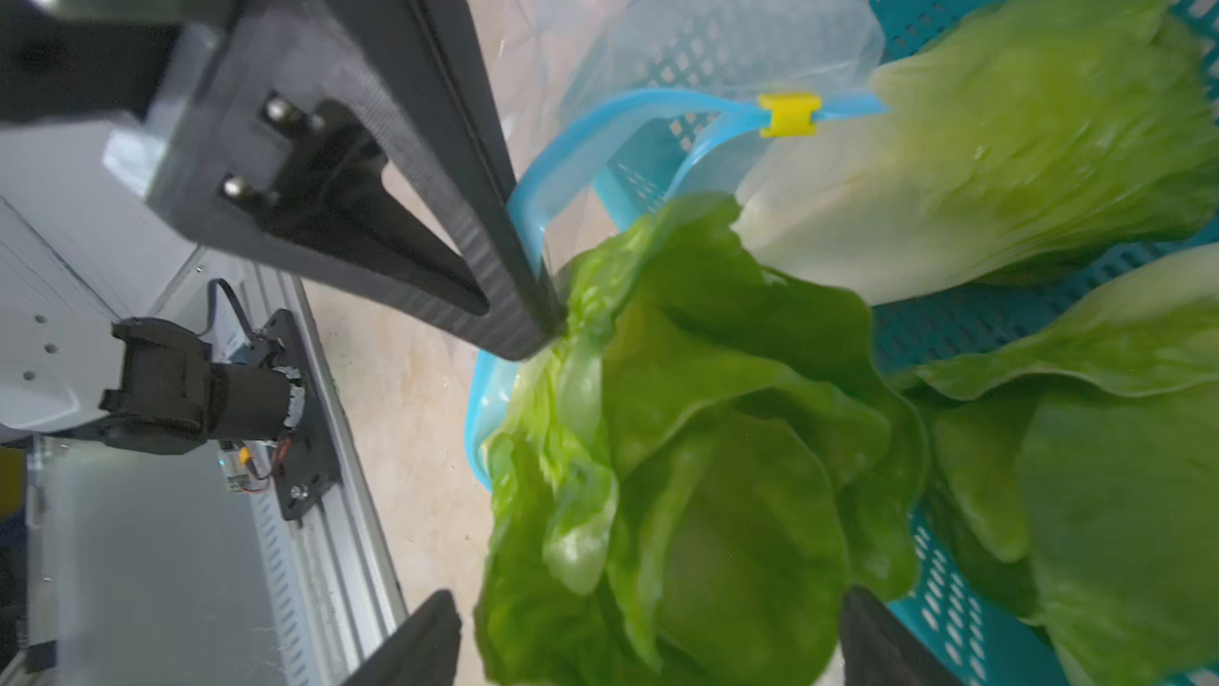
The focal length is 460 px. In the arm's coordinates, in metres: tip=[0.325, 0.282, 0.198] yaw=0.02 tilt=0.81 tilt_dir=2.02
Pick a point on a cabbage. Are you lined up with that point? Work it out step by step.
Cabbage: at (1046, 148)
Where the gripper would land if lowered straight down: (788, 513)
Gap right in the picture: about 0.107 m
Gap up in the picture: about 0.122 m
Picture right, in the arm's axes = (cos(yaw), sin(yaw)) = (cos(0.02), sin(0.02)) = (1.000, 0.020)
Picture up, in the arm's axes = (-sin(yaw), cos(yaw)) = (-0.020, 1.000)
Move = gap right * picture right + gap up * picture up = 0.107 * (1.000, 0.020) + 0.122 * (-0.020, 1.000) = (0.105, 0.124) m
New position = tip + move = (0.325, 0.282) + (0.105, 0.124) = (0.430, 0.406) m
Length of the move = sqrt(0.105^2 + 0.124^2) = 0.162 m
Lined up (within 0.02 m)? 0.162 >= 0.02, so no
